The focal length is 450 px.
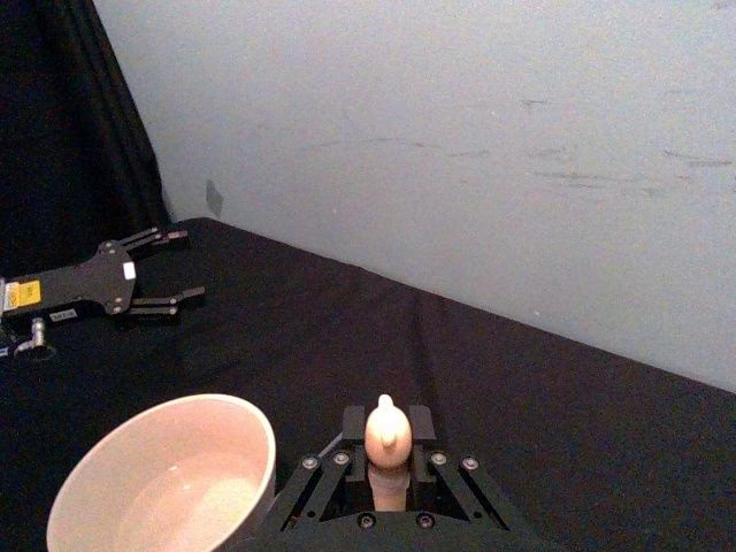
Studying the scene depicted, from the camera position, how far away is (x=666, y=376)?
377mm

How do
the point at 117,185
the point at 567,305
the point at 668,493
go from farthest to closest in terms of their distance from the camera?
the point at 117,185
the point at 567,305
the point at 668,493

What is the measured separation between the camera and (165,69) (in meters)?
0.75

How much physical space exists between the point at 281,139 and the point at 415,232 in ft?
0.80

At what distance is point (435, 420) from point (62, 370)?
411 millimetres

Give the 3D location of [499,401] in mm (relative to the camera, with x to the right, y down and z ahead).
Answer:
(113, 106, 380)

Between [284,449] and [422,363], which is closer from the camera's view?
[284,449]

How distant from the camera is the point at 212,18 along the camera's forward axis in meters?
0.61

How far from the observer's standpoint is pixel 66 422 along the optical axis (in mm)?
422

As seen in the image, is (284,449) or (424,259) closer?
(284,449)

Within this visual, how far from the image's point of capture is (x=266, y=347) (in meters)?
0.49

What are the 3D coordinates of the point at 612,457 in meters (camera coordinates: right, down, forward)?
(0.177, 0.130, 0.323)

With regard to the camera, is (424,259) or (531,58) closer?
(531,58)

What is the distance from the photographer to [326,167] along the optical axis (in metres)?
0.58

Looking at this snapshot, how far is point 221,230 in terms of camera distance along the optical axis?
0.82 m

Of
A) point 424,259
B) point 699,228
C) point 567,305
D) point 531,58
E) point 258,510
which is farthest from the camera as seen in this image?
point 424,259

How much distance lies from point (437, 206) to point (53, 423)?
1.423 feet

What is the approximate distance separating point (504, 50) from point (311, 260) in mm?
386

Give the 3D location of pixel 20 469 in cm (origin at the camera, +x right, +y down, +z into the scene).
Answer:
(-28.9, 16.2, 37.5)

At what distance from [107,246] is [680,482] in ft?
1.58

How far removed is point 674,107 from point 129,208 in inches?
37.07

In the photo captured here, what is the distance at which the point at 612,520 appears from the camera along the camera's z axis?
0.29 meters

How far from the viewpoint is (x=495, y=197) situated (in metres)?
0.43
